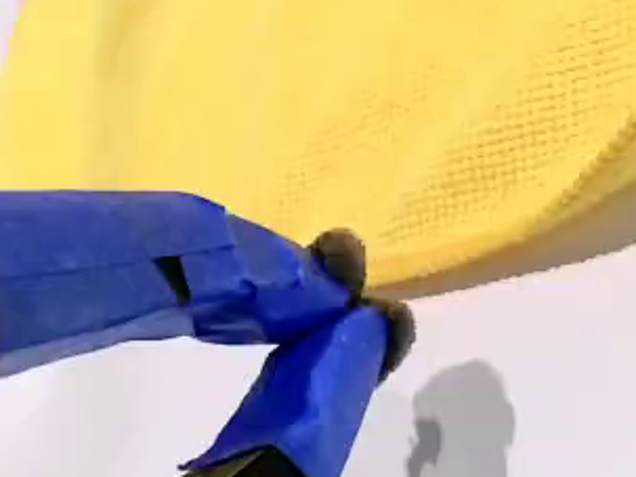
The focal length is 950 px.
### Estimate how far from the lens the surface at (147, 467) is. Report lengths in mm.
I'd say 214mm.

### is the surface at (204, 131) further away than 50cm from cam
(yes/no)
No

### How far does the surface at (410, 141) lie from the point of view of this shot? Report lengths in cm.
That's 17.8cm.

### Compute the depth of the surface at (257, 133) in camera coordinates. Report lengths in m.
0.224m from the camera.

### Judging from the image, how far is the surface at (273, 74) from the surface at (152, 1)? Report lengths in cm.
That's roughly 8.3cm.

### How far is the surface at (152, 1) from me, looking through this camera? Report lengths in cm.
Approximately 29.2cm.

